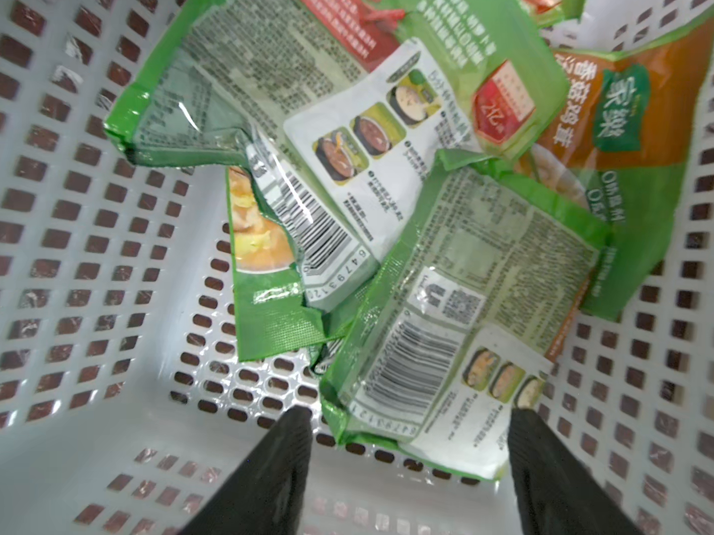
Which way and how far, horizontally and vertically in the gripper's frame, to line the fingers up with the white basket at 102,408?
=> left: 14.8 centimeters and down: 5.5 centimeters
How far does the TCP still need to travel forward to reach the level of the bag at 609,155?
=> 10.2 centimeters
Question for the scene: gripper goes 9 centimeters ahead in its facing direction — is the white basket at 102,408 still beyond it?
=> no
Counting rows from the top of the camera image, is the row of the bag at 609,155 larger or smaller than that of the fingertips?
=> smaller
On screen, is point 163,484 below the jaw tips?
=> yes
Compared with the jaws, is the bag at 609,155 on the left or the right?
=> right
